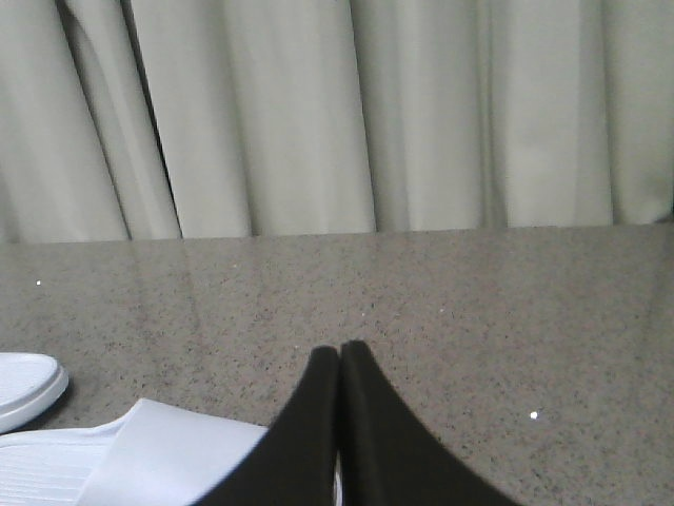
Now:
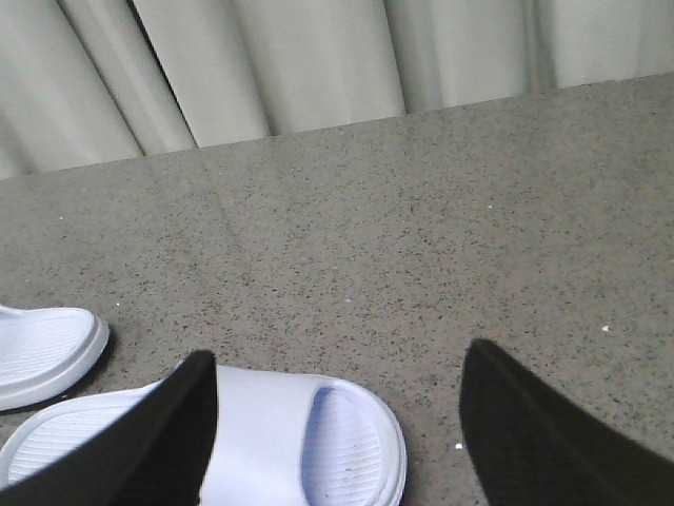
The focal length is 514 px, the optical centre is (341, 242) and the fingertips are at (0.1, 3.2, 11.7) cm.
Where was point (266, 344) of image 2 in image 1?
[221, 405]
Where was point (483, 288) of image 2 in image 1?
[429, 374]
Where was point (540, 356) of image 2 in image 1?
[474, 434]
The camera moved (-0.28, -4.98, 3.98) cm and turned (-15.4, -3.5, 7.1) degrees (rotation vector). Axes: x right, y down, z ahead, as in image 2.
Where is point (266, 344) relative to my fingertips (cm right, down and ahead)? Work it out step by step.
Same point in image 1: (221, 405)
Lens distortion: small
Without the rotation = (221, 405) rotated by (15.4, 3.5, -7.1) degrees = (270, 272)
Parallax in y = 272 - 344 = -72 px
Pixels from centre = 272 - 242 = 30 px
Depth = (focal length * move down - pixels from centre * move ahead) / parallax = (514 * (-4.98) - 30 * 3.98) / (-72) = (-2559.72 - 119.4) / (-72) = -2679.12 / (-72) = 37.2 cm
Right of the camera = (x - centre x) * depth / focal length = (266 - 341) * 37.2 / 514 = -5.4 cm
Down from the camera = (y - centre y) * depth / focal length = (344 - 242) * 37.2 / 514 = 7.4 cm
Offset = (right, down, depth) - fingertips = (-5.4, 7.4, 37.2) - (0.1, 3.2, 11.7) = (-5.5, 4.2, 25.5) cm
Between the fingers? no
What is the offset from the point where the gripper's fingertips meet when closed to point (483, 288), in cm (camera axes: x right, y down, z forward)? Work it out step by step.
Same point in image 1: (429, 374)
Lens distortion: small
Without the rotation = (429, 374) rotated by (15.4, 3.5, -7.1) degrees = (466, 221)
Parallax in y = 221 - 288 = -67 px
Pixels from centre = 221 - 242 = -21 px
Depth = (focal length * move down - pixels from centre * move ahead) / parallax = (514 * (-4.98) - (-21) * 3.98) / (-67) = (-2559.72 - (-83.58)) / (-67) = -2476.14 / (-67) = 37.0 cm
Right of the camera = (x - centre x) * depth / focal length = (483 - 341) * 37.0 / 514 = 10.2 cm
Down from the camera = (y - centre y) * depth / focal length = (288 - 242) * 37.0 / 514 = 3.3 cm
Offset = (right, down, depth) - fingertips = (10.2, 3.3, 37.0) - (0.1, 3.2, 11.7) = (10.1, 0.1, 25.3) cm
Between the fingers? no
